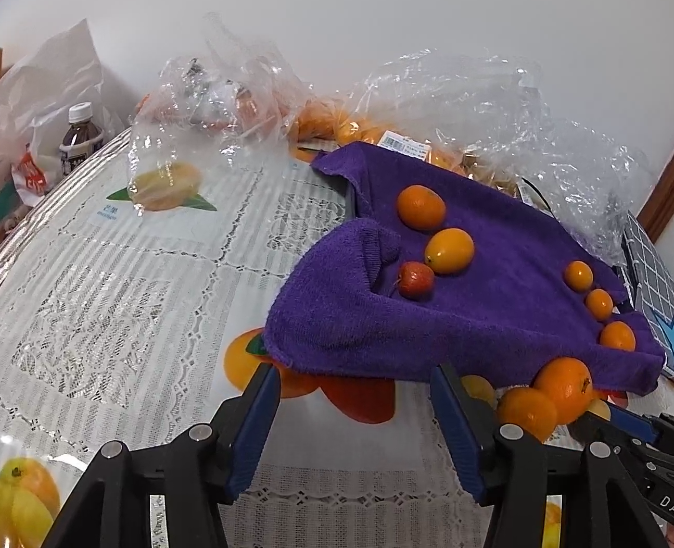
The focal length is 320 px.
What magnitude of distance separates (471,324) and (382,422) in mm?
63

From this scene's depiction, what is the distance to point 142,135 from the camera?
0.642 feet

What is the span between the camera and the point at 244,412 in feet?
0.28

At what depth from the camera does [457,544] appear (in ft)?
0.31

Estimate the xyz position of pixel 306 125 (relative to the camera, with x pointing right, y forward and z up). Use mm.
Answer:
(-36, 337, 169)

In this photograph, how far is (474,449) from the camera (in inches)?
2.58

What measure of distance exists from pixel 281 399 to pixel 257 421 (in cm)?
4.5

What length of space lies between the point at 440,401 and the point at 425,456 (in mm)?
55

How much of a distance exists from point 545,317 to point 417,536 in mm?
205

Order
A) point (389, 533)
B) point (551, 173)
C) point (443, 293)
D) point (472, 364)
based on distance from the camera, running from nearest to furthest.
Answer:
point (389, 533)
point (472, 364)
point (443, 293)
point (551, 173)

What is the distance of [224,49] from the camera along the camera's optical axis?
256 mm

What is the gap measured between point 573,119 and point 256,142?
1.714 feet

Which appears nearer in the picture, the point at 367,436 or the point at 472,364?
the point at 367,436

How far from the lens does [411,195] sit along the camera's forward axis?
246 mm

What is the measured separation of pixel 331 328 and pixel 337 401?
3.4cm

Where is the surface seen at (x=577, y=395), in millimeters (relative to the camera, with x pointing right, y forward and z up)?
(135, 133, -67)

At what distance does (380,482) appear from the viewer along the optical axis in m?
0.11

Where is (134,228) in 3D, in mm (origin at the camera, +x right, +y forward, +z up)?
(-134, 180, 31)

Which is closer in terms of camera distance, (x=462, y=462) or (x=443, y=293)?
(x=462, y=462)

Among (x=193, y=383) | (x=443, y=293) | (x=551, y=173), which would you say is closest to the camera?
(x=193, y=383)

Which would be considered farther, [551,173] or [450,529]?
[551,173]

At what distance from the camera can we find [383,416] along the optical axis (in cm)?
13.7

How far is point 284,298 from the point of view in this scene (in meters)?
0.15
